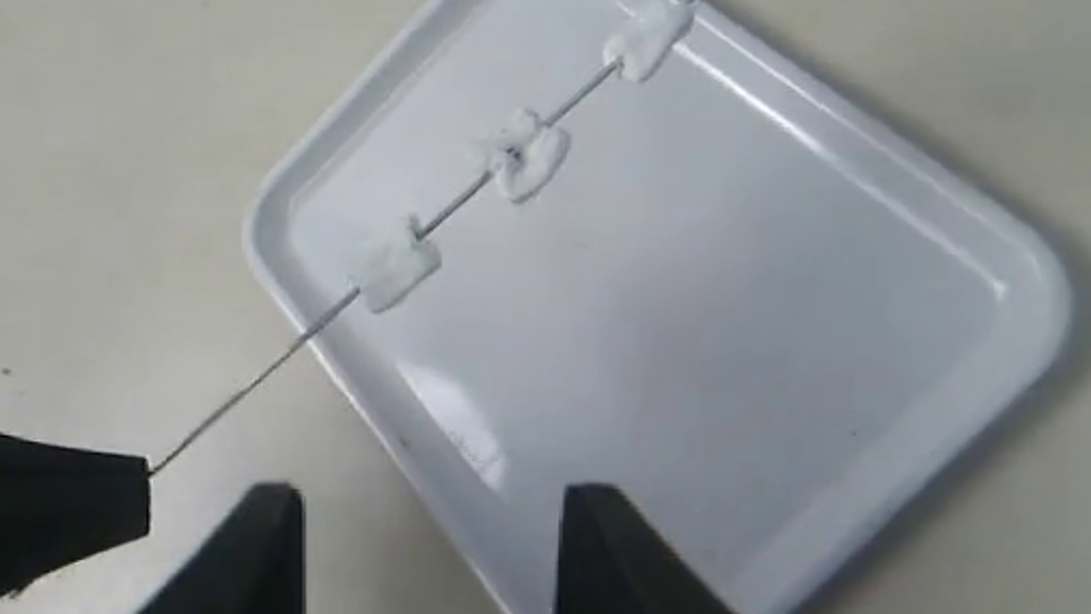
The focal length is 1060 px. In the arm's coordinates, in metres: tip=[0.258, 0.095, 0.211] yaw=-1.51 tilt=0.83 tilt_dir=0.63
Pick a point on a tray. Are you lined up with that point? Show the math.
Tray: pixel (755, 313)
Where the gripper would land if lowered vertically: (814, 602)
Gap right in the image ≈ -0.011 m
Gap up in the image ≈ 0.089 m
Image right, in the arm's axes = (cos(yaw), sin(yaw)) = (cos(-1.51), sin(-1.51)) = (0.061, -0.998)
Image up, in the arm's axes = (-sin(yaw), cos(yaw)) = (0.998, 0.061)
Move = gap right × image right + gap up × image up = -0.011 × (0.061, -0.998) + 0.089 × (0.998, 0.061) = (0.088, 0.016) m
Goal = tip + move = (0.258, 0.095) + (0.088, 0.016) = (0.346, 0.111) m
Distance to move = √(0.088² + 0.016²) = 0.089 m
Lined up (within 0.02 m)? 0.089 ≥ 0.02, so no
